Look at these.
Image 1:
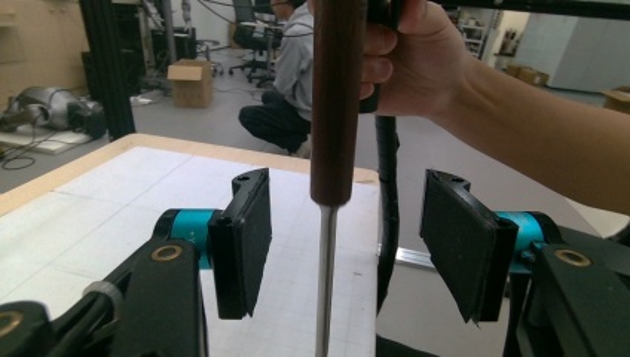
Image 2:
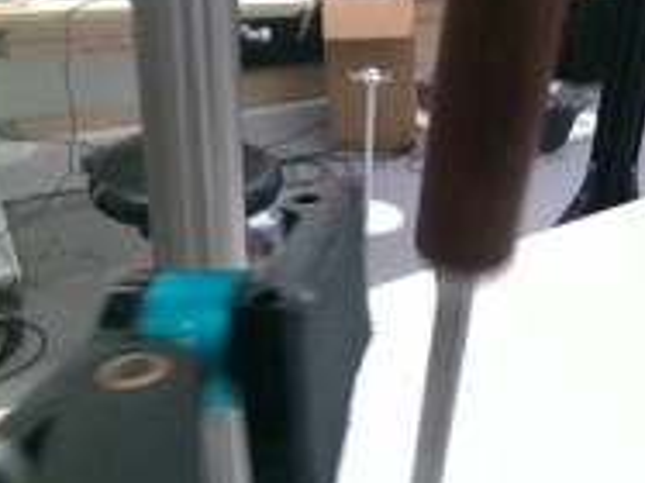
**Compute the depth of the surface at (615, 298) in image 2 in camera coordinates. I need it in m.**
around 0.61 metres

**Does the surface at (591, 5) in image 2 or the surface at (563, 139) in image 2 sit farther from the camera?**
the surface at (591, 5) in image 2

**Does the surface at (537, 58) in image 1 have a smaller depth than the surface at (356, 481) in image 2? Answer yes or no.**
no

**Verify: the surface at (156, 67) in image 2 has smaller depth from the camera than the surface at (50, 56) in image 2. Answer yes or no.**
yes

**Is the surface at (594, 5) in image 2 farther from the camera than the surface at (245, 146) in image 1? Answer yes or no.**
yes

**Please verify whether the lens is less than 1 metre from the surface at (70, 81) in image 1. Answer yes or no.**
no

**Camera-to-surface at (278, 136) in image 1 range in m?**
around 2.02 metres

